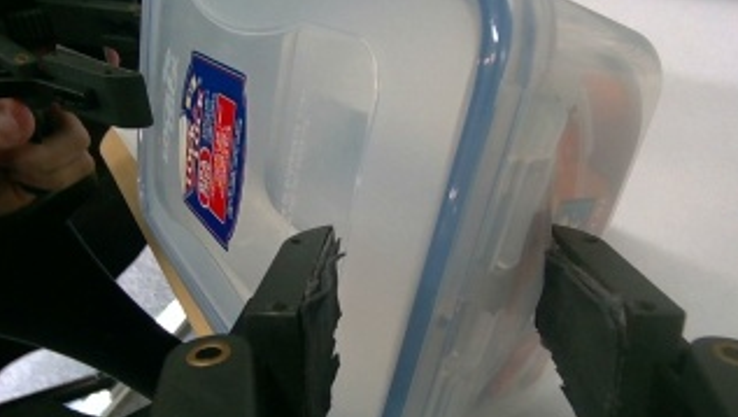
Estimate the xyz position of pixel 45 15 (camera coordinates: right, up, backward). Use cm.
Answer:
(-15.0, 8.9, -24.7)

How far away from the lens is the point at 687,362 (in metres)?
0.060

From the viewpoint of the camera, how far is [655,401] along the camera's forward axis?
0.066 metres

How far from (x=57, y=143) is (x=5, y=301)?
0.198 meters

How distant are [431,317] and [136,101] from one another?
0.551 feet

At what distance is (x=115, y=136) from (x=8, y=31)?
20.2 centimetres

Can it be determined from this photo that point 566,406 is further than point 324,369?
Yes

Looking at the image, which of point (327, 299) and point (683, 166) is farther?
point (683, 166)

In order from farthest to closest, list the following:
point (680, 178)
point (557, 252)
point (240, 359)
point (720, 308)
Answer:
point (680, 178) → point (720, 308) → point (557, 252) → point (240, 359)

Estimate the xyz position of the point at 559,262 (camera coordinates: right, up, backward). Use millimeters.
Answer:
(33, -9, -85)

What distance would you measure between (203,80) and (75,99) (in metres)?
0.049

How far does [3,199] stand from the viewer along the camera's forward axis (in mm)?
296

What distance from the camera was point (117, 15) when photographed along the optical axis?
0.248 metres

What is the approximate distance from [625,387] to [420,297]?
33mm

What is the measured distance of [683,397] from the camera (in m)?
0.060

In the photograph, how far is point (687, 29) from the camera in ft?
0.640

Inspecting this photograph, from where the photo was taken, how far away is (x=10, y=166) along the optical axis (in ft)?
0.906

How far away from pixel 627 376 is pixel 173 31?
0.223m

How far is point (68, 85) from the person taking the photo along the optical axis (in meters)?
0.202

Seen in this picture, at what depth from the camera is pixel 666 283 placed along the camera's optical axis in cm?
14.9

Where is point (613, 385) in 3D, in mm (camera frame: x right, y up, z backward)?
(34, -25, -67)

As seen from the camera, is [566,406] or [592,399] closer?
[592,399]

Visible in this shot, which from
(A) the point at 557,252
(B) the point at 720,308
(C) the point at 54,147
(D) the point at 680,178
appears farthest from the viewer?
(C) the point at 54,147
